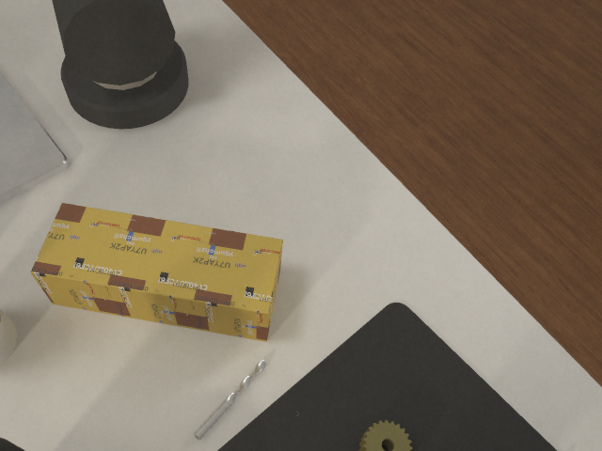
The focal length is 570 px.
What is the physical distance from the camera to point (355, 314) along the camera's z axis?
541mm

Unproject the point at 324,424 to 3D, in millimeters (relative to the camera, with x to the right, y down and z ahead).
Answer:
(19, 168, 484)

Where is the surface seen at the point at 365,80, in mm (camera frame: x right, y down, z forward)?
(184, -415, 1645)

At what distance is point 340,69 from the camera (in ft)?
5.446

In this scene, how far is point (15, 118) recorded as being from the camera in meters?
0.621

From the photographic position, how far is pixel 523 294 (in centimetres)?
131.6

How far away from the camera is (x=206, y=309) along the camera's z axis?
477 mm

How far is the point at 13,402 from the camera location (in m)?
0.474

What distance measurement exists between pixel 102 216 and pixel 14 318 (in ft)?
0.416

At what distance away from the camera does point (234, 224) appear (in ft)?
1.916

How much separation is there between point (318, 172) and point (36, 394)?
350 mm

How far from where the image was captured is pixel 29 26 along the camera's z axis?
717mm

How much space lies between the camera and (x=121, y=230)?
0.495m

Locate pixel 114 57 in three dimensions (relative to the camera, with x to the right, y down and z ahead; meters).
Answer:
(-0.186, -0.167, 0.564)
